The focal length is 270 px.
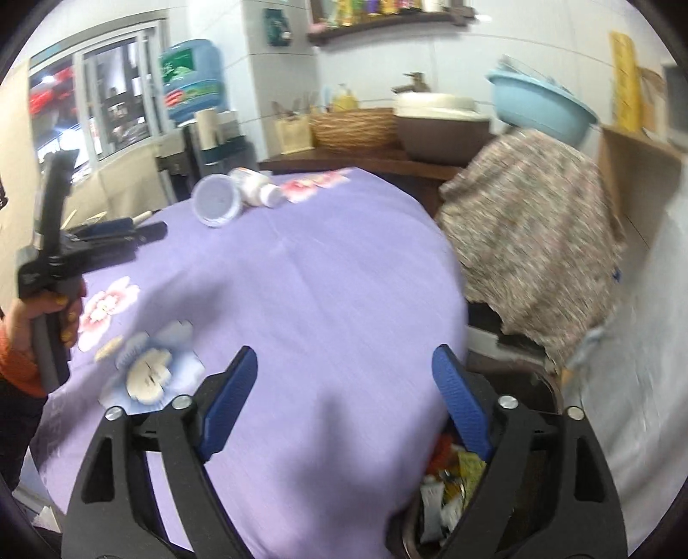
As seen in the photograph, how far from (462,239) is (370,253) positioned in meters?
0.476

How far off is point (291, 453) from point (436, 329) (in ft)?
0.452

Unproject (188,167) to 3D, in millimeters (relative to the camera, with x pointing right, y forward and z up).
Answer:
(-651, 886, 456)

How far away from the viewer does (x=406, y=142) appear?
61.3cm

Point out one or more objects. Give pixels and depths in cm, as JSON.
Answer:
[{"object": "trash bin", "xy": [447, 495], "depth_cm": 32.0}]

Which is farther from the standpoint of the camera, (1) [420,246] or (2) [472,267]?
(2) [472,267]

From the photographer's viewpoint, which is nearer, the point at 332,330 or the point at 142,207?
the point at 332,330

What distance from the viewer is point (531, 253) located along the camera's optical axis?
1.797 feet

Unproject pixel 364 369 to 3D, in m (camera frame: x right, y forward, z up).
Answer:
(0.013, 0.177, -0.064)

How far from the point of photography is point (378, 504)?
0.113 meters

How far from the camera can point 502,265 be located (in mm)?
629

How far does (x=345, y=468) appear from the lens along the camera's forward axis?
0.409 feet

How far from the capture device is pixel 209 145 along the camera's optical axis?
2.738 ft

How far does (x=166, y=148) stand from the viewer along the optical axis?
2.893ft

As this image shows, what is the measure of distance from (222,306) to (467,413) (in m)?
0.243

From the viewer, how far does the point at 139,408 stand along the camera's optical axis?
15.6 centimetres

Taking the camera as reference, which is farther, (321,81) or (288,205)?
(321,81)

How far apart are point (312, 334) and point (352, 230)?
15.9 centimetres
